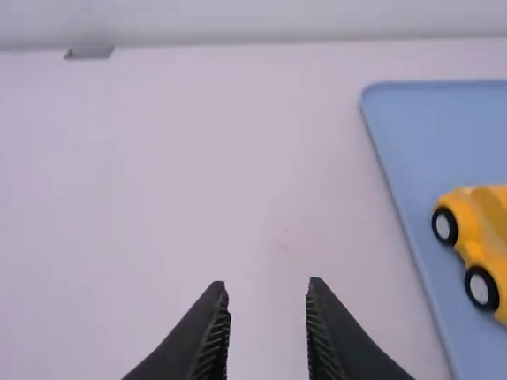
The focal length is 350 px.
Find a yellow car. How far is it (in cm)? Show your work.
Location: (499, 252)
Edges: (490, 186), (490, 309)
Size in pixels = 309 - 186 = 123 px
Real size ~ 7.7 cm
Depth = focal length * real size / size in pixels = 350 * 7.7 / 123 = 21.9 cm
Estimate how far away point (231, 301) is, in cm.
23.4
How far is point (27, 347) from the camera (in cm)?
21.6
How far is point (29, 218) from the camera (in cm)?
28.7
